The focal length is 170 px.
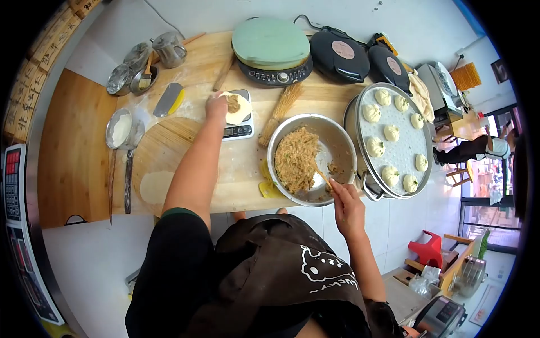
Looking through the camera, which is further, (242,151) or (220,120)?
(242,151)

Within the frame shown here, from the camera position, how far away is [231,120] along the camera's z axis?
0.517 m

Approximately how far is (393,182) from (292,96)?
1.489 ft

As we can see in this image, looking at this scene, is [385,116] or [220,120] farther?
[385,116]

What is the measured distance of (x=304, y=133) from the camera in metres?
0.550

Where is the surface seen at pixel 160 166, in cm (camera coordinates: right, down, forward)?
(-36.8, -3.8, 54.1)

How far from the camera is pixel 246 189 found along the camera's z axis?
0.548 meters

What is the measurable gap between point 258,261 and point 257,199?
1.043 ft

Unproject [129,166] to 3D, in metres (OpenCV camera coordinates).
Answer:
(-0.517, -0.043, 0.523)

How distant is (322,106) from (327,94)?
65mm

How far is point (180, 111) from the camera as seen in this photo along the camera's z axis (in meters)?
0.563

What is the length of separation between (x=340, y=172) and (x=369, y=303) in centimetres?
39.8

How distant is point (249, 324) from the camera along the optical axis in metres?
0.139

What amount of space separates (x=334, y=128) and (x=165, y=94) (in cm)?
65.6

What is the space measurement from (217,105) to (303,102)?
321mm

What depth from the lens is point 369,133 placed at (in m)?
0.491

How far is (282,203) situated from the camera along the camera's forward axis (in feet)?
1.805

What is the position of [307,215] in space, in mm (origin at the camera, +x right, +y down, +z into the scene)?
(379, 329, 1426)

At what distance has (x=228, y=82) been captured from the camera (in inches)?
22.32

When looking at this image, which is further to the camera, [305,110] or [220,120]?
[305,110]

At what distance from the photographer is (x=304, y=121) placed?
0.511m
